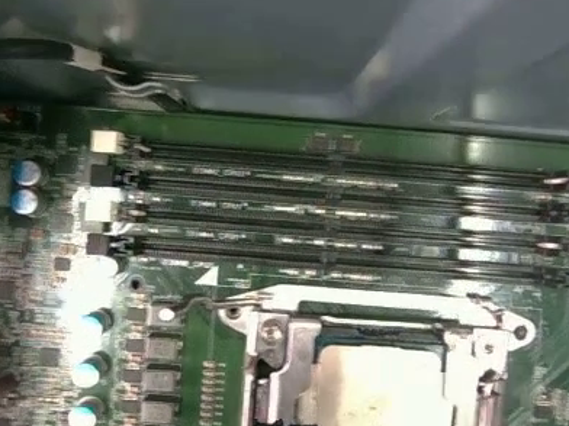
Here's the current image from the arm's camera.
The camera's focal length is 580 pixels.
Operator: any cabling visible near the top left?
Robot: Yes, near the grey surface.
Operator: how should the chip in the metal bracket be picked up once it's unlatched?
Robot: By its edges, lifting straight up.
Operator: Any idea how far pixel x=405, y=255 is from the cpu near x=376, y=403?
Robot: 49 mm
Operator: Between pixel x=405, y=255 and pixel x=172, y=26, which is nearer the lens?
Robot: Pixel x=172, y=26
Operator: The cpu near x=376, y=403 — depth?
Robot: 184 mm
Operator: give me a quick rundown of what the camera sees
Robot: It's a top-down view of a green circuit board with a row of long black memory slots running across it. Below them is a metal processor bracket holding a pale square chip, with round silver-and-blue capacitors down the left side. A plain grey surface and a bit of cable are along the top.
